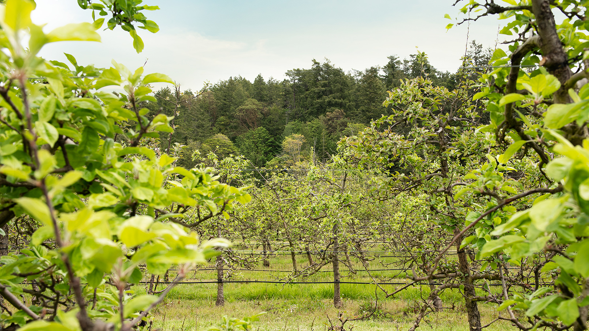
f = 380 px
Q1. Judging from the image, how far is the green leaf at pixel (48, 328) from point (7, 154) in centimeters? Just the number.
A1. 22.3

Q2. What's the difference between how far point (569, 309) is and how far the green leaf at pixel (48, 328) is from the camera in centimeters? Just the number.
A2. 6.7

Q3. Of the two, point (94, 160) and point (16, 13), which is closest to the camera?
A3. point (16, 13)

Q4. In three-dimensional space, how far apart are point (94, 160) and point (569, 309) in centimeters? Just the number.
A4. 63.3

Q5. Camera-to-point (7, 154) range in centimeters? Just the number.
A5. 46.2

